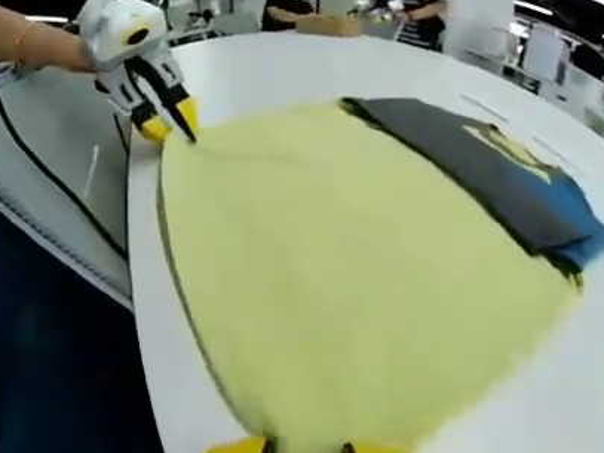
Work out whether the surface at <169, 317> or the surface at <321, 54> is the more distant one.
surface at <321, 54>

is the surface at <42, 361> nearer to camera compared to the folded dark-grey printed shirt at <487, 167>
yes

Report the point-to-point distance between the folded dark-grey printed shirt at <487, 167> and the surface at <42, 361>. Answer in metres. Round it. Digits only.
0.37

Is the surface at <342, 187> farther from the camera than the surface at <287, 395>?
yes

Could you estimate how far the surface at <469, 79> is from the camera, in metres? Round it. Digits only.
0.70

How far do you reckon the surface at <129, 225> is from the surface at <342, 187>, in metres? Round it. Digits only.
0.17

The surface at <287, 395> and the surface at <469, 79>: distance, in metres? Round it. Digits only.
0.89

